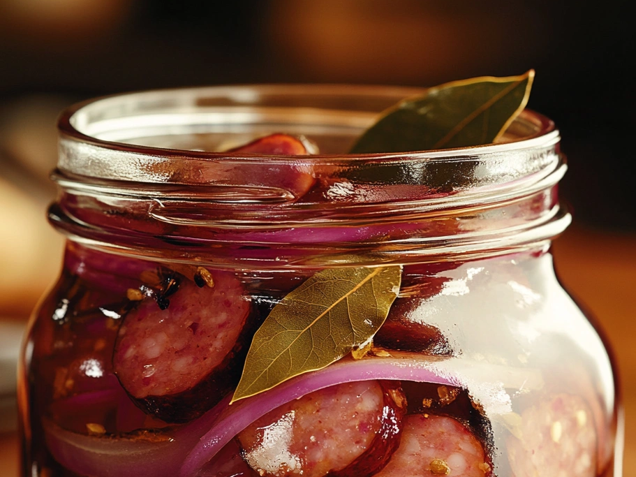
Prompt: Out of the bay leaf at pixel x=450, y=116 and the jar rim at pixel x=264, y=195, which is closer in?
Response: jar rim

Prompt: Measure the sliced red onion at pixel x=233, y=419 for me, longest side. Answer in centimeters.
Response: 7.4

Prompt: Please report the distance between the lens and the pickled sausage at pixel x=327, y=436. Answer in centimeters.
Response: 21.9

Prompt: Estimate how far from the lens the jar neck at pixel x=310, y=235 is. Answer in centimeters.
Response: 22.6

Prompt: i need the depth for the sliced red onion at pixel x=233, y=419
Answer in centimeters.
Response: 22.1

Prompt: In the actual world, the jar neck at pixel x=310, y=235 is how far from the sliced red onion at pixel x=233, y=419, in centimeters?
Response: 3.1

